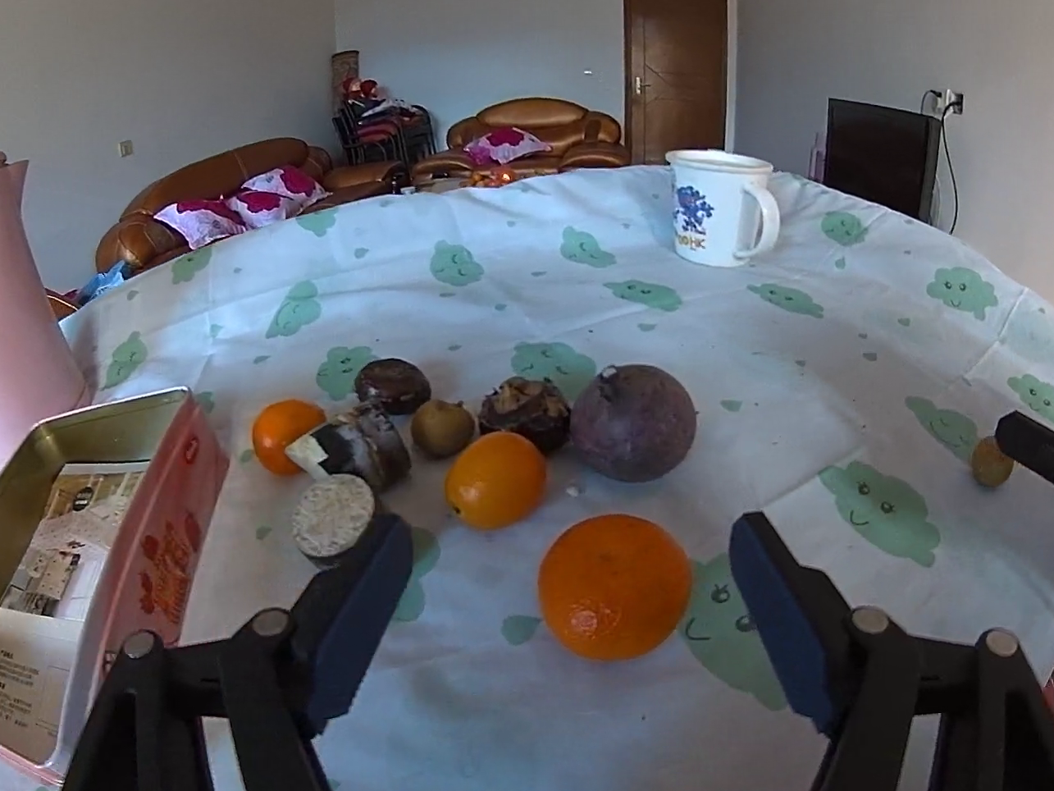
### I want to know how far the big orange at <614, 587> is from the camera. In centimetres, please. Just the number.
13.2

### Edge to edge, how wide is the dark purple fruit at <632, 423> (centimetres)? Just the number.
5.1

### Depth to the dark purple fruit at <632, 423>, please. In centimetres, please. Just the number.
18.7

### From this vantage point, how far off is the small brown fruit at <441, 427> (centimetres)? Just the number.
21.6

